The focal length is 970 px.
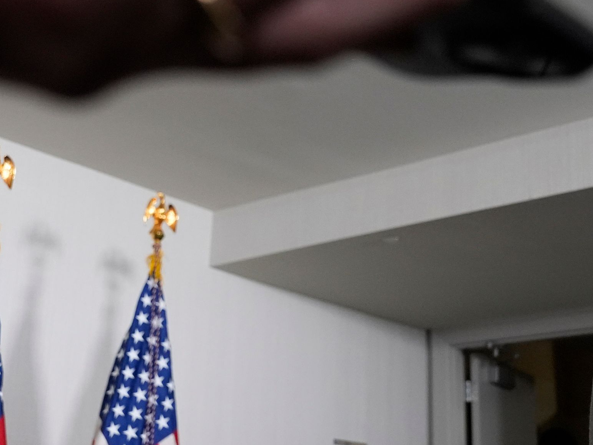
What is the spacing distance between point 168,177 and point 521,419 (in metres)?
2.59

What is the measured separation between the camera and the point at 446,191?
3.47m

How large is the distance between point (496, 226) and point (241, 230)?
42.0 inches

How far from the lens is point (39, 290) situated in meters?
3.38

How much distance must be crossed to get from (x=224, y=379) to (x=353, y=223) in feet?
2.84

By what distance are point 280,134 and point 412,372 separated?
82.1 inches

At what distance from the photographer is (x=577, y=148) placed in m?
3.20

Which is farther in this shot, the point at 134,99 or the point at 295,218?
the point at 295,218

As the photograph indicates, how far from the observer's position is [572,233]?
359 cm

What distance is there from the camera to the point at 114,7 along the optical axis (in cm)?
25

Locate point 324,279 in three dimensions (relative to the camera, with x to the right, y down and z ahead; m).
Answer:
(0.12, 0.24, 4.22)

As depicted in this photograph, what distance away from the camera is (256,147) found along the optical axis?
3.45 metres

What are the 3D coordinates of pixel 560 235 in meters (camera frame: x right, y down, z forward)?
(0.97, 0.04, 3.61)

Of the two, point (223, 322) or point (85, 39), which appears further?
point (223, 322)

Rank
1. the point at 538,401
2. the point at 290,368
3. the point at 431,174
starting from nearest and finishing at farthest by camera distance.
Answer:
the point at 431,174, the point at 290,368, the point at 538,401

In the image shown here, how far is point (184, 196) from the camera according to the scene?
3.97m

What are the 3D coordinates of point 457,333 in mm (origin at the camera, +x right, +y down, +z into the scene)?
(832, 569, 5089)

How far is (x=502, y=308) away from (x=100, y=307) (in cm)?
204

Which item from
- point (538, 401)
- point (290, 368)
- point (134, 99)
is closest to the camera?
point (134, 99)

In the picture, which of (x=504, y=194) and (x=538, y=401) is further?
(x=538, y=401)

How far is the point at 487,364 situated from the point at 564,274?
1.14 m

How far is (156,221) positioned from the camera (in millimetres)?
3458

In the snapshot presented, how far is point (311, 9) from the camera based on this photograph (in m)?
0.26
